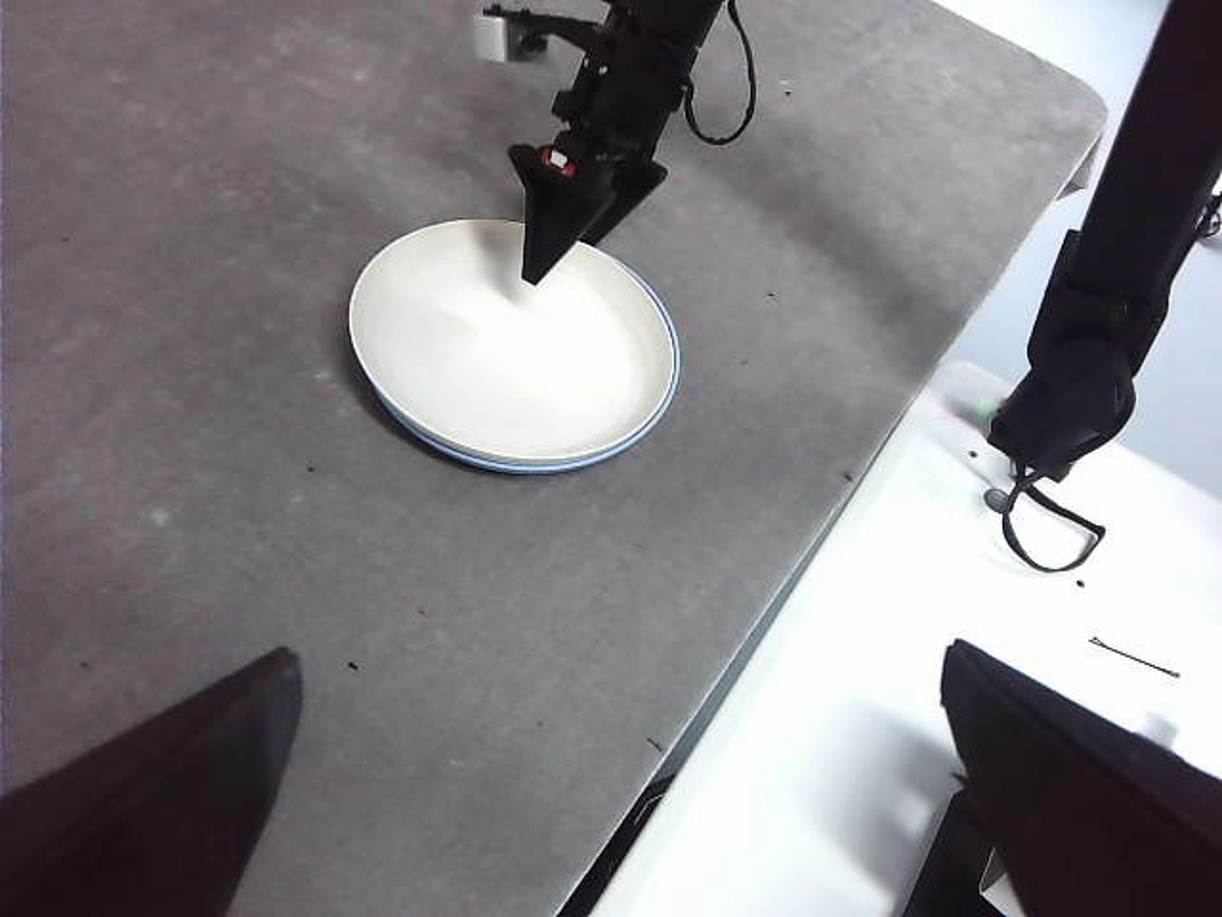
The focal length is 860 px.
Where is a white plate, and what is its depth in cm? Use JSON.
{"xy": [520, 377], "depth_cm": 55.3}
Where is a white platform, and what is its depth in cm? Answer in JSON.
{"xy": [804, 807], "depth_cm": 44.2}
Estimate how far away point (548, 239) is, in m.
0.55
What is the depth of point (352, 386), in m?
0.54
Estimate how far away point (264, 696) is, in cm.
11.0
